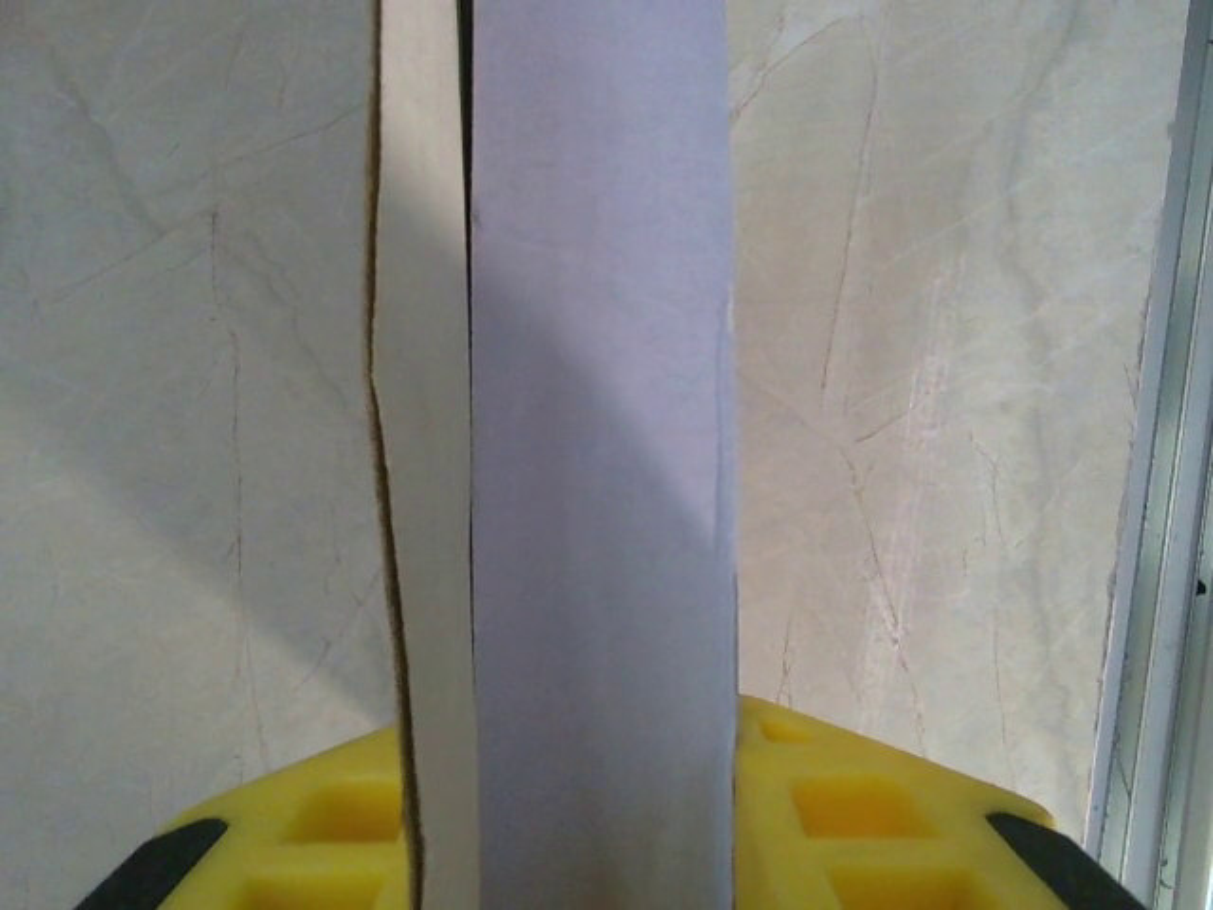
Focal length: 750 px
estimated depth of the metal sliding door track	21 cm.
